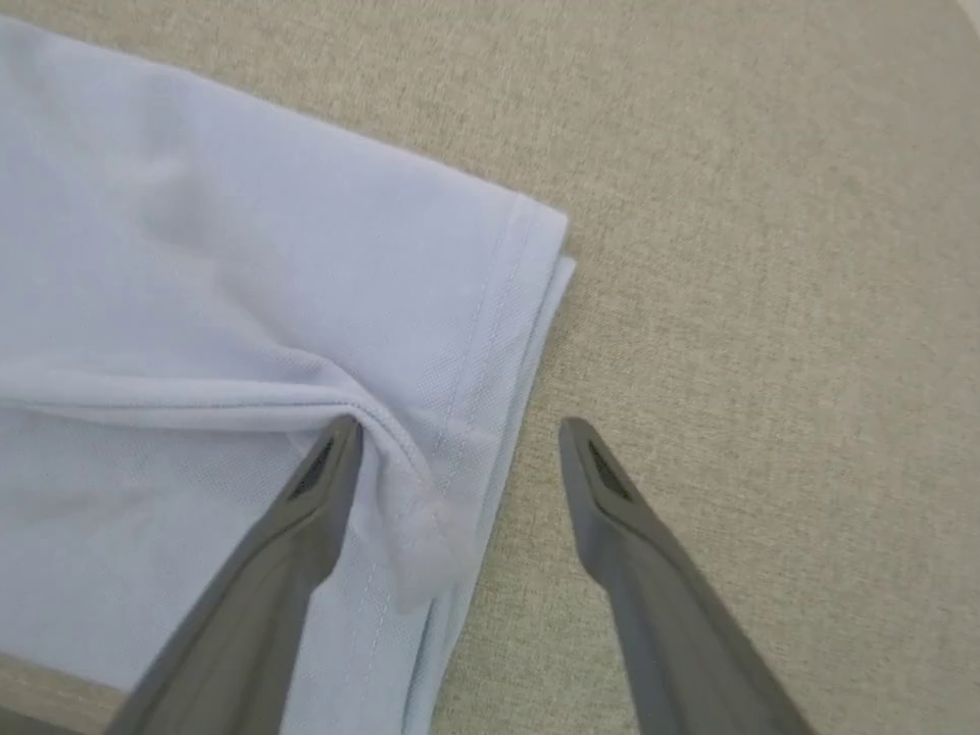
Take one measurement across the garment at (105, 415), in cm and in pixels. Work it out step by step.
True span ≈ 17.1 cm
Edges: (29, 660), (209, 82)
Span in pixels = √((209 − 29)² + (660 − 82)²) = 605 px
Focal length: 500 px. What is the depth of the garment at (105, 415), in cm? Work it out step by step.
Distance = focal length × true span / span in pixels = 500 × 17.1 / 605 = 14.1 cm
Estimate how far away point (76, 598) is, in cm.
13.1
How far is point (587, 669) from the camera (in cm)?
14.9
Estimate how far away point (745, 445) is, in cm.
16.7
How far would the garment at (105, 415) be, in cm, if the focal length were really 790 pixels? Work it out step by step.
Distance = focal length × true span / span in pixels = 790 × 17.1 / 605 = 22.3 cm
